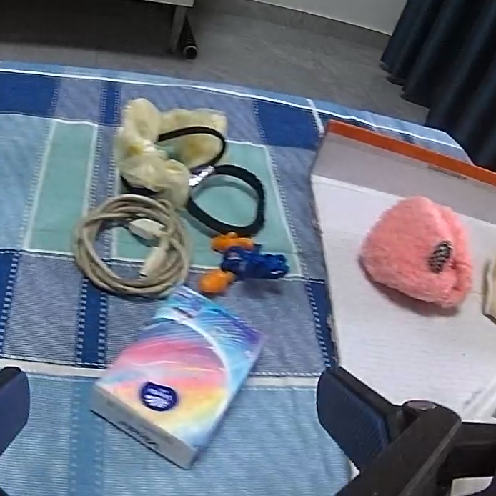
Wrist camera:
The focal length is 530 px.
**Locate a cream scrunchie with one point.**
(151, 151)

**Do you know how wide the tissue pack at pixel (176, 384) is in centimeters?**
The tissue pack at pixel (176, 384): about 5.1 cm.

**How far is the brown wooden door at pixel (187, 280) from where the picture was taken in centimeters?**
No brown wooden door in view, so I can't say.

